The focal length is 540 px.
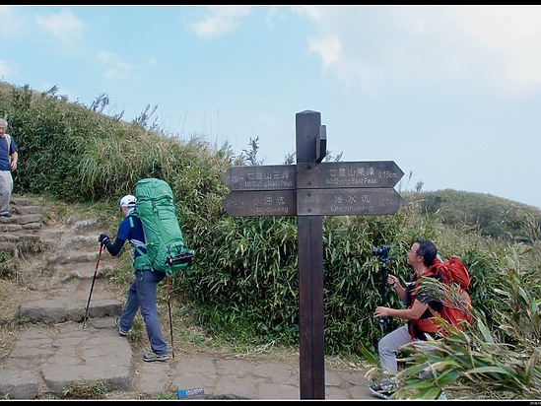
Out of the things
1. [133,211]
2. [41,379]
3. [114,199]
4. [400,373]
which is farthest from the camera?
[114,199]

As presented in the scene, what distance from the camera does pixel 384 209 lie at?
168 inches

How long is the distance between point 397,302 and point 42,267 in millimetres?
4848

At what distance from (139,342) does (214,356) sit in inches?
34.3

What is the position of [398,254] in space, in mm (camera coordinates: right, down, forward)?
(1573, 637, 6752)

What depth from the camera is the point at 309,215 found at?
4220 mm

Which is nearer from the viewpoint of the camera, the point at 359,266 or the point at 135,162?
the point at 359,266

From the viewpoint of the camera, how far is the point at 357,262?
21.5 feet

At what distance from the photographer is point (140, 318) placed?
651 centimetres

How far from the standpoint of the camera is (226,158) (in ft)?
31.1

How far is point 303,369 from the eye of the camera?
4174 millimetres

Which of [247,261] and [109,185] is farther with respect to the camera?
[109,185]

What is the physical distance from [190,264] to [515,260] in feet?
13.9

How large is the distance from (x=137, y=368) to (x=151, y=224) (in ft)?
4.77

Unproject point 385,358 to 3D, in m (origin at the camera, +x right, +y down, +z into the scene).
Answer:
(1.06, 1.43, 5.05)

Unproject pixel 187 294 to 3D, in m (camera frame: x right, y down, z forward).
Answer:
(-1.11, 1.22, 7.19)

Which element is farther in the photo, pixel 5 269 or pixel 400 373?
pixel 5 269

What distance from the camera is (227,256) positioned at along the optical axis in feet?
22.2

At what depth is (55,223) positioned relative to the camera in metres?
8.94

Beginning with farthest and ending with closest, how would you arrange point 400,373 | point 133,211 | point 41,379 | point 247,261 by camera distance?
point 247,261, point 133,211, point 41,379, point 400,373

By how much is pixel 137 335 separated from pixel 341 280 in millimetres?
2493

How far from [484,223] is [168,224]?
8026 millimetres

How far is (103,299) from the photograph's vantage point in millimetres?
6793
